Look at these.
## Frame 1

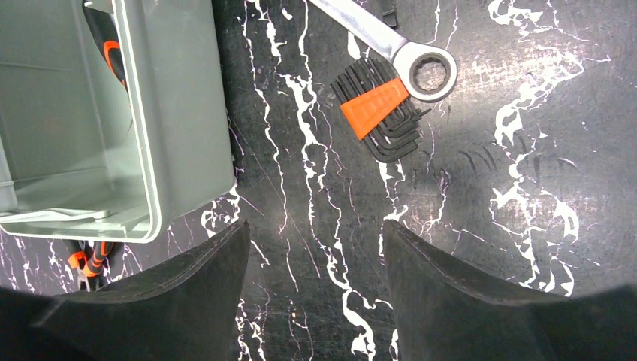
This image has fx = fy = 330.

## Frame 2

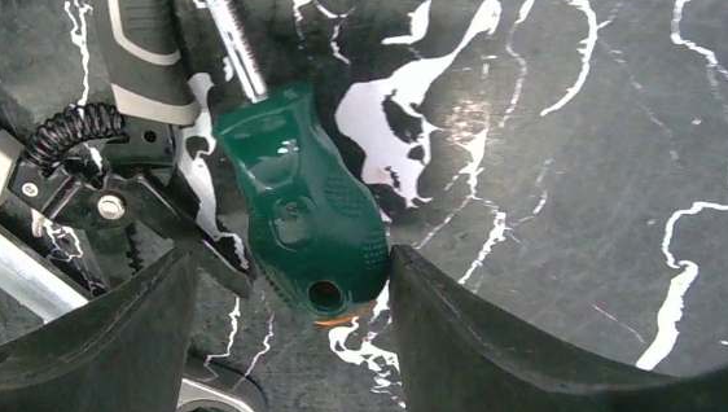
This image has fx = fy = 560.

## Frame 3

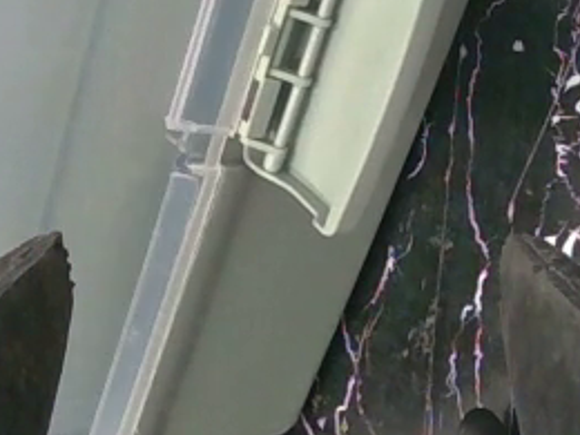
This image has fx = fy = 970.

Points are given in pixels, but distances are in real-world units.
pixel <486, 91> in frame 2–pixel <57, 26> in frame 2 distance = 111 mm
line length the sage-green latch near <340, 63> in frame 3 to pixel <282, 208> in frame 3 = 78 mm
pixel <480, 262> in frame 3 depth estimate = 375 mm
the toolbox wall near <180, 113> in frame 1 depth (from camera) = 241 mm
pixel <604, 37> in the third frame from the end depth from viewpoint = 192 mm
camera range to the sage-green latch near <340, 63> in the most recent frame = 293 mm
